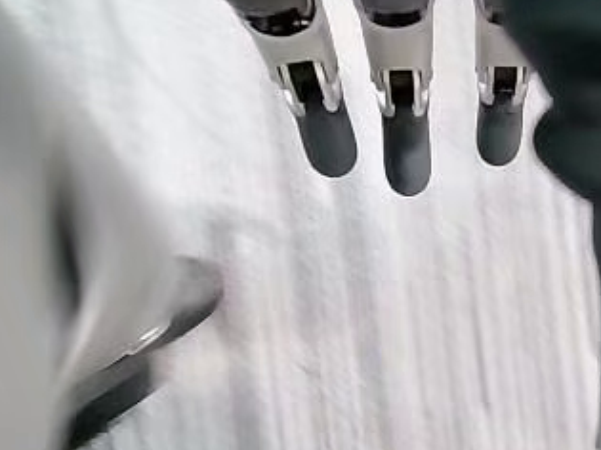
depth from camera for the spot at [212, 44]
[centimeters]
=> Close to 57.2 centimeters.
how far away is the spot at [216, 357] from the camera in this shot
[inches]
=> I'd say 21.8 inches.
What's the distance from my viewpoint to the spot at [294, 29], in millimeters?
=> Depth: 124 millimeters.
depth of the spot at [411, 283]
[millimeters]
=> Roughly 599 millimeters.
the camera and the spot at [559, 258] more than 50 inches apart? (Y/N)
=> N
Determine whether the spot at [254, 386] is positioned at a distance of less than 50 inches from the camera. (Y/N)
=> Y
